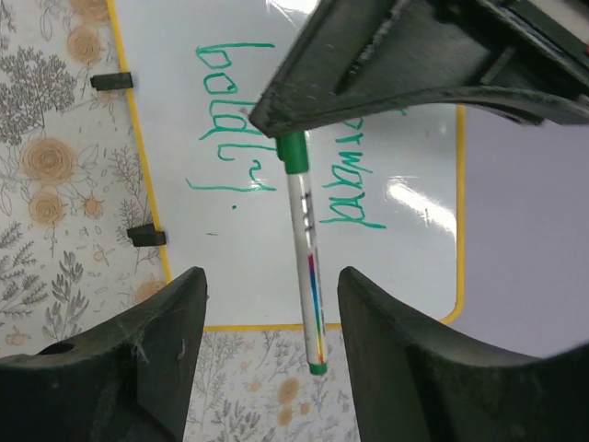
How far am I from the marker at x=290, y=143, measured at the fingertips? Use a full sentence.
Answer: The distance from the fingertips to the marker at x=290, y=143 is 5.6 cm.
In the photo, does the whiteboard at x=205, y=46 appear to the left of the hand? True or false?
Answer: True
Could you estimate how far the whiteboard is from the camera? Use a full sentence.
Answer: From the viewpoint of this photo, the whiteboard is 32.8 cm away.
